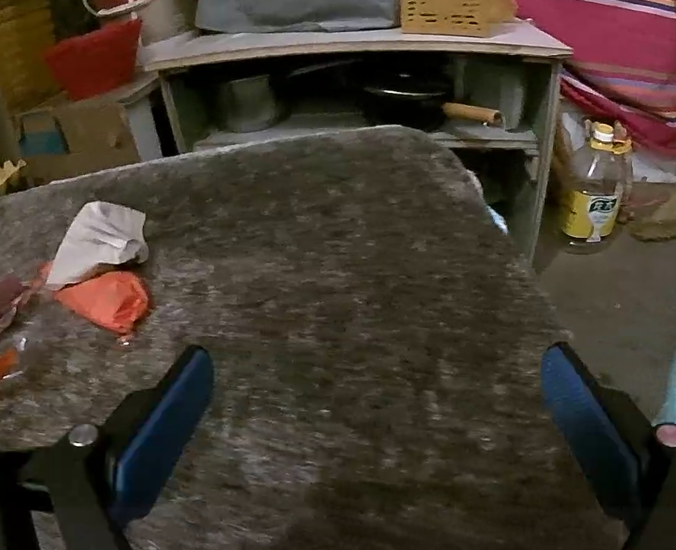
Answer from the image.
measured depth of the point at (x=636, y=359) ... 74.5 centimetres
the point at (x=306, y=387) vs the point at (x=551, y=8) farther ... The point at (x=551, y=8)
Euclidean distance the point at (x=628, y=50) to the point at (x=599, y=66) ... 10.8 centimetres
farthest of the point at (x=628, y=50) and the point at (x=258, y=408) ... The point at (x=628, y=50)
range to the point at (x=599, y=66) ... 91.2 centimetres
